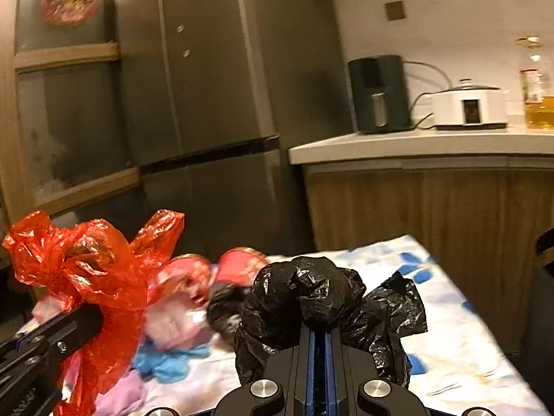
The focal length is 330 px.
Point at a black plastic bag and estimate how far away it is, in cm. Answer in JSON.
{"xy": [302, 290], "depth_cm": 12.0}
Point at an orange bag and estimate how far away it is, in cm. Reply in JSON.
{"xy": [82, 263], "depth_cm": 14.5}
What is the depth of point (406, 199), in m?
0.913
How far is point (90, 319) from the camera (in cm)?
14.1
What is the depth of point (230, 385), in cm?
28.4
